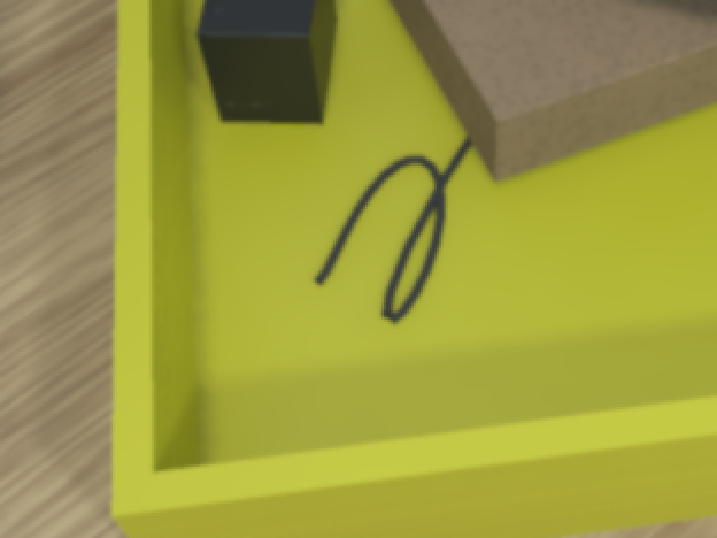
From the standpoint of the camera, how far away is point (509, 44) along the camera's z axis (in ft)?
1.49

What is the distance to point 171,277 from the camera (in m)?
0.41

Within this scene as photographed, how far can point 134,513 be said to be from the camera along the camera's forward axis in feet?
1.07

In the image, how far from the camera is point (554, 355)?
425 mm

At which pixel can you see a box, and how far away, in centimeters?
(557, 12), 46.3 centimeters

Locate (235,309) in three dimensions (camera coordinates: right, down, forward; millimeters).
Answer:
(-49, 16, 448)

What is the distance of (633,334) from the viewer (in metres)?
0.43

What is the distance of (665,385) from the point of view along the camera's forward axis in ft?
1.36

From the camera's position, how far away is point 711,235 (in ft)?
1.47

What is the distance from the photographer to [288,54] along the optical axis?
0.46m
